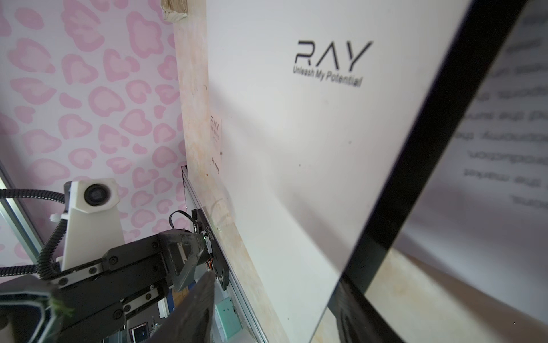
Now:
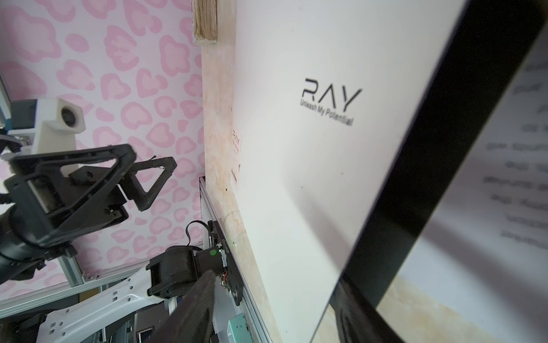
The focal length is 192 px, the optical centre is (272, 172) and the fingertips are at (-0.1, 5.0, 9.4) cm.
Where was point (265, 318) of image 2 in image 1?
[250, 298]
